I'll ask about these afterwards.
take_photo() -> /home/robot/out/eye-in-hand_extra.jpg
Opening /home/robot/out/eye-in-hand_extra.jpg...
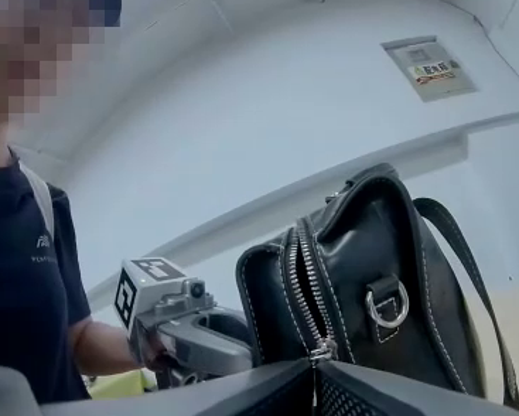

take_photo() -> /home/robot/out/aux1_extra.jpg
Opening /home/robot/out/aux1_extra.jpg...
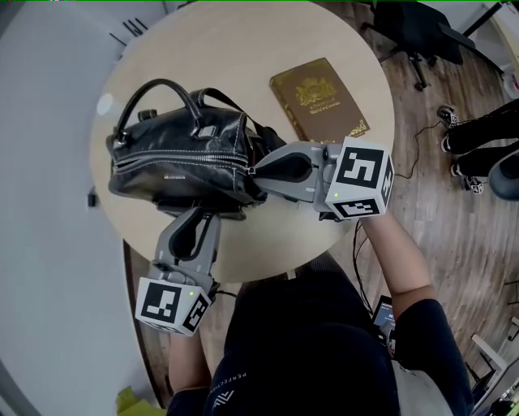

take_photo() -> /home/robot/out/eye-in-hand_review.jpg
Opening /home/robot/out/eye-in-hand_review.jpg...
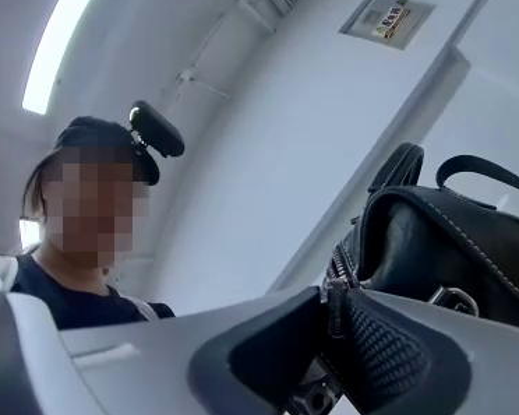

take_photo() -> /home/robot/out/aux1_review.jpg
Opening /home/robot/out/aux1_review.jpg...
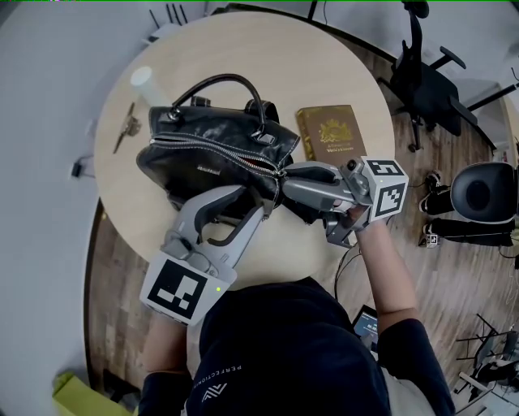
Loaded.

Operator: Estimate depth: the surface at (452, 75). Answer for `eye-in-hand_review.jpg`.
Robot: about 694 mm
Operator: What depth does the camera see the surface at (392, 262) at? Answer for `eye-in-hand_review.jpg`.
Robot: about 94 mm
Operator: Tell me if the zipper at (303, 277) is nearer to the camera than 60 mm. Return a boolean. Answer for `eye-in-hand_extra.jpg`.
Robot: false
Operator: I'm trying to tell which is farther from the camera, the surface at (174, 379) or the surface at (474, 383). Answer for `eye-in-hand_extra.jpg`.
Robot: the surface at (174, 379)
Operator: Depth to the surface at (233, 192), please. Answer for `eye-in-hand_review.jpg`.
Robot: about 1692 mm
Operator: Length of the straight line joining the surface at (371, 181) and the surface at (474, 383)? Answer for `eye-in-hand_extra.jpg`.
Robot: about 144 mm
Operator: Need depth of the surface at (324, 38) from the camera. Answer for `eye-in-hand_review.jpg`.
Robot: about 1211 mm
